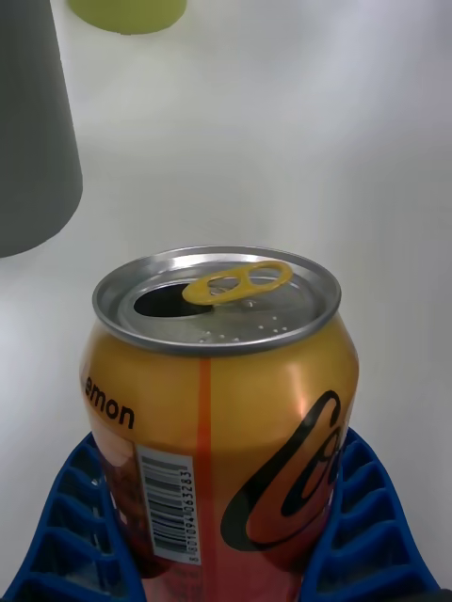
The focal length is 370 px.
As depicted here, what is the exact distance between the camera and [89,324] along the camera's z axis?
32.1cm

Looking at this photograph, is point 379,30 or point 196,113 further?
point 379,30

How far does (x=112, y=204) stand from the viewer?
368 mm

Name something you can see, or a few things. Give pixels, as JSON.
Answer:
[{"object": "can", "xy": [221, 405]}]

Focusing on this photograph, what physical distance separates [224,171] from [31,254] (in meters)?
0.213

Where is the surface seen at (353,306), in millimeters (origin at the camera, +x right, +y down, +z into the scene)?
(127, 3, 365)

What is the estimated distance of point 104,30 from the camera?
1.505 feet

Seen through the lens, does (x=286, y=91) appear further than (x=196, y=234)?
Yes

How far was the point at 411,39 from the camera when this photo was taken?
0.542m

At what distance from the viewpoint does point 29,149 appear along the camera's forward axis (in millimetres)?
256

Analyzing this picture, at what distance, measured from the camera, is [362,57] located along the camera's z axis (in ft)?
1.679

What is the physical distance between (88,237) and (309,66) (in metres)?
0.376

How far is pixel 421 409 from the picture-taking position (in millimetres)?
335

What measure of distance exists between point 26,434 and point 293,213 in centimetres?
32.0

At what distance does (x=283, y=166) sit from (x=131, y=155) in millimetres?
169

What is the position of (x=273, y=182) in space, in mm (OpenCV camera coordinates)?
(54, -134, 408)

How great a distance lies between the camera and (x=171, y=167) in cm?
39.5

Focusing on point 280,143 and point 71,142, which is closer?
point 71,142
